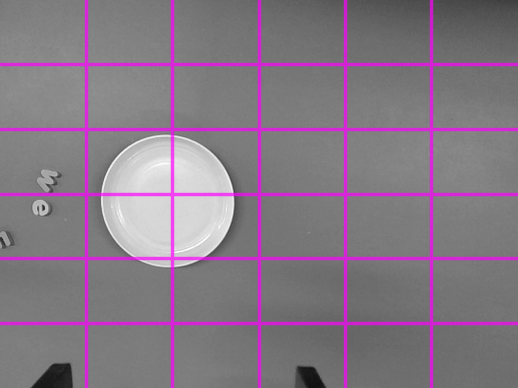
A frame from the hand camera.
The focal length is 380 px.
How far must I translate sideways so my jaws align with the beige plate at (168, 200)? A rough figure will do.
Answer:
left by 2 inches
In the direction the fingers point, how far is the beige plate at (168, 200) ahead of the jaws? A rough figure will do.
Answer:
about 17 inches
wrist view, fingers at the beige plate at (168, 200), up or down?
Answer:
up
